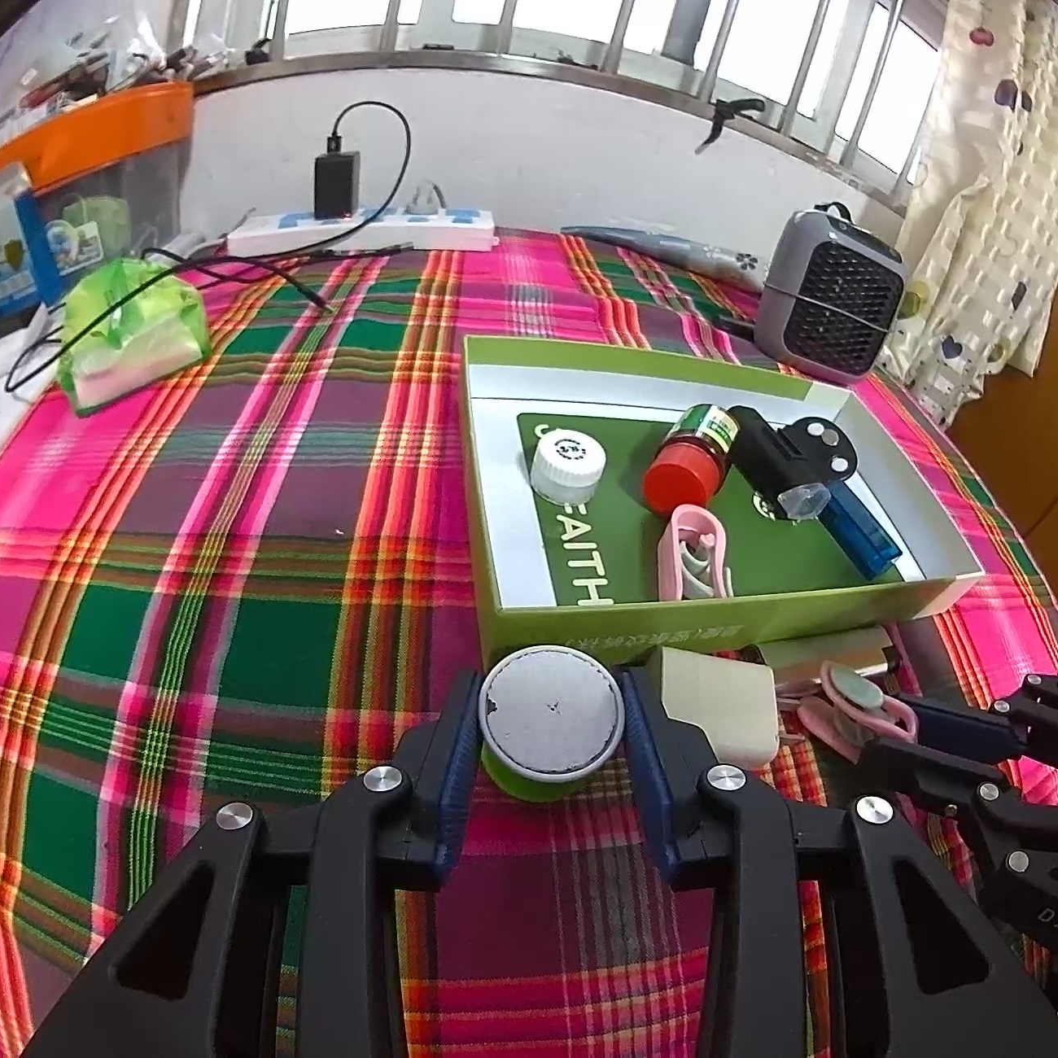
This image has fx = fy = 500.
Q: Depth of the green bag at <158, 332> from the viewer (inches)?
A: 7.5 inches, roughly.
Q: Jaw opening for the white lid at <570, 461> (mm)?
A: Best guess: 26 millimeters.
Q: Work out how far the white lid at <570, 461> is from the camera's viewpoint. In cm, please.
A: Roughly 18.7 centimeters.
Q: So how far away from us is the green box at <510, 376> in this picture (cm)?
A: Maybe 22.7 centimeters.
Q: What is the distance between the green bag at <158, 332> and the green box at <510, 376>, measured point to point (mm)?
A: 200 millimeters or so.
